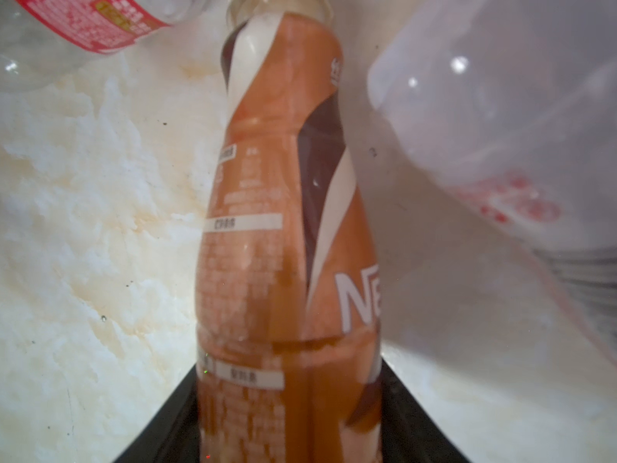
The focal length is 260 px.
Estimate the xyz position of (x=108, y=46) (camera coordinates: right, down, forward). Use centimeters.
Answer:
(-7.4, -6.4, 8.8)

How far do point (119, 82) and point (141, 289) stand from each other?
0.10m

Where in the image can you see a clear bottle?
(510, 140)

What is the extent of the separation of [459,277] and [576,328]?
4.0cm

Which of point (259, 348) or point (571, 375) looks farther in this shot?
point (571, 375)

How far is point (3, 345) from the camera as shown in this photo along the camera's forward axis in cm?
16.6

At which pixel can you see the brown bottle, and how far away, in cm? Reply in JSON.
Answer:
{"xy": [287, 240], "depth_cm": 5.8}

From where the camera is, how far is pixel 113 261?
0.14 meters

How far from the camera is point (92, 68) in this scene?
4.59 inches

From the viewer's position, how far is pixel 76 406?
6.34 inches

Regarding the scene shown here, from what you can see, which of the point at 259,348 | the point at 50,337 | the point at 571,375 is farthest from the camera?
the point at 50,337

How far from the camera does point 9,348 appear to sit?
16.5 centimetres

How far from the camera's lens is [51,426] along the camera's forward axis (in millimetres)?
170

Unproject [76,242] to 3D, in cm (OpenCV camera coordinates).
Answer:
(-13.2, 0.6, 13.8)

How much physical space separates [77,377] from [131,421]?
0.04 m

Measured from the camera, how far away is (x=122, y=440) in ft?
0.52

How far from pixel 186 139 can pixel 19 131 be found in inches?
4.27

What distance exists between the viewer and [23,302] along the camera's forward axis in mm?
155

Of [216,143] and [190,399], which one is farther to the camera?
[216,143]
